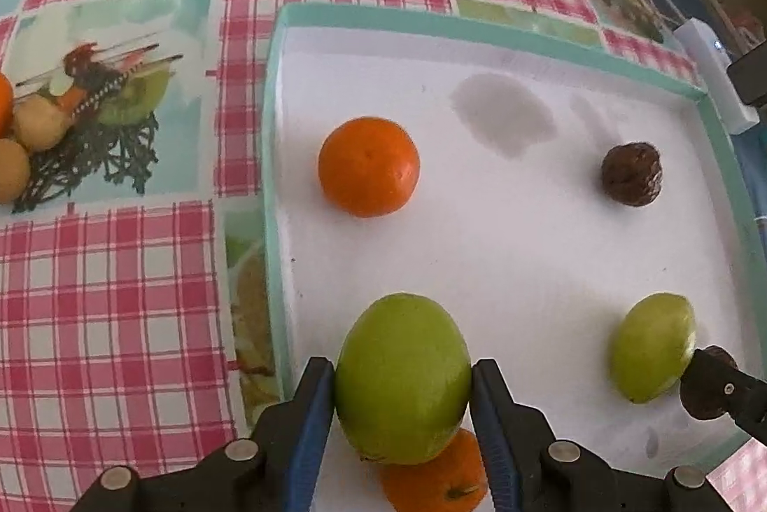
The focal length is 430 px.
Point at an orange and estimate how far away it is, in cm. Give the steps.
Location: (368, 159)
Edge pixels: (318, 166), (419, 166)
Size in the image = 419 − 318 = 101 px
True size ≈ 3.4 cm
Distance from the camera = focal length × true size / size in the image = 430 × 3.4 / 101 = 14.5 cm
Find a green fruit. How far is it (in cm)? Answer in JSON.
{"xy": [403, 370], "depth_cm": 10.1}
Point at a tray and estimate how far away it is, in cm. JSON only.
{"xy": [508, 232], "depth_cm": 18.1}
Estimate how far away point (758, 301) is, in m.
0.212
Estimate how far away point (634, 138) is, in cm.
23.0
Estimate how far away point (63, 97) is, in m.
0.139
